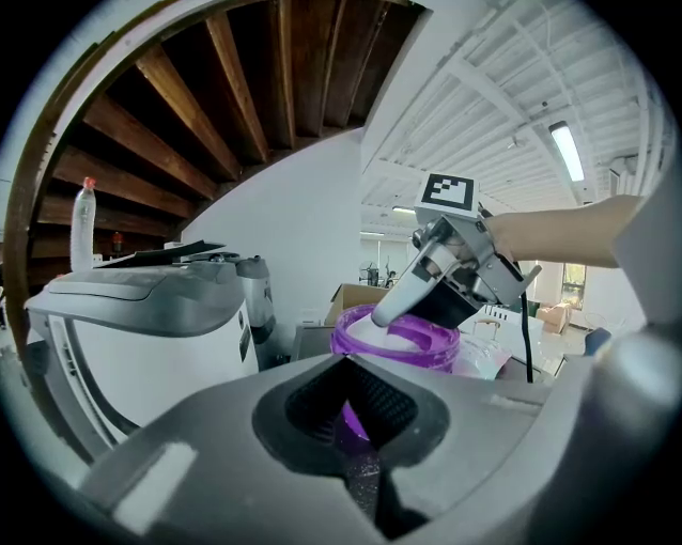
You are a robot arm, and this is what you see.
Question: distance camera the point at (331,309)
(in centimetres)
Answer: Its depth is about 106 centimetres.

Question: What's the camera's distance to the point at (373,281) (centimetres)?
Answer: Depth: 522 centimetres.

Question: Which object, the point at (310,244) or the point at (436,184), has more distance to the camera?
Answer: The point at (310,244) is more distant.

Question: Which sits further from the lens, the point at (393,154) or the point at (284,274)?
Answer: The point at (393,154) lies farther out.

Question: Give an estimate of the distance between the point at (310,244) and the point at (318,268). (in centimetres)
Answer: 23 centimetres

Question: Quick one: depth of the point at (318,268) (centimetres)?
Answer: Roughly 144 centimetres.

